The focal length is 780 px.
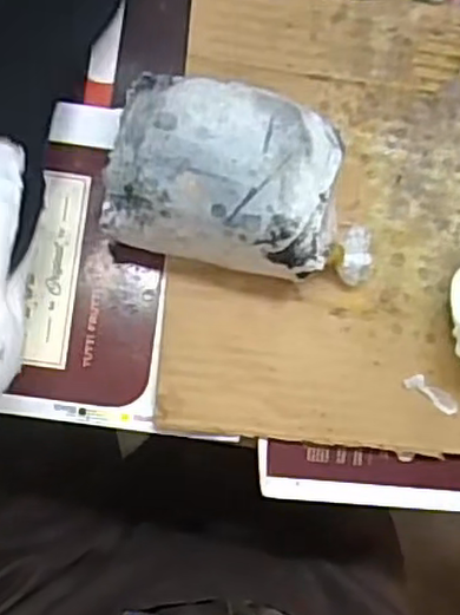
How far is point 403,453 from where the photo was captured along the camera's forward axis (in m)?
0.428

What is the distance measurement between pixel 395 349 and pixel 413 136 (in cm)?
12.2

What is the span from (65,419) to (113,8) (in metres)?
0.223

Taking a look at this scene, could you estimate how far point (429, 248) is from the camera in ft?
1.469

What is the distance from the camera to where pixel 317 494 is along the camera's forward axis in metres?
0.418

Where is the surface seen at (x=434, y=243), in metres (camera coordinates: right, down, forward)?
(0.115, -0.034, 0.449)

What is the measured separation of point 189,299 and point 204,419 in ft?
0.215

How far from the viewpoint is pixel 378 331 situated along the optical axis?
17.04 inches

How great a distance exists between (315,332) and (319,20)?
17.3cm

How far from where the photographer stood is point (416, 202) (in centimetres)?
45.3

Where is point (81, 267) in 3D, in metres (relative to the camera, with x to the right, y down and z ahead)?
(-0.080, -0.020, 0.425)

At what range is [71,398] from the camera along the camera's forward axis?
412 millimetres

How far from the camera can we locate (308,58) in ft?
1.500

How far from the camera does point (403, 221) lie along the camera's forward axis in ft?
1.469

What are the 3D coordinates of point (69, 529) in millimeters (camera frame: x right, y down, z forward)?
(-111, 152, 518)

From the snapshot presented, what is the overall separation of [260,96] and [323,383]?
147mm

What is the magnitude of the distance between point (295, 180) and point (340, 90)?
102mm

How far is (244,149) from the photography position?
0.377m
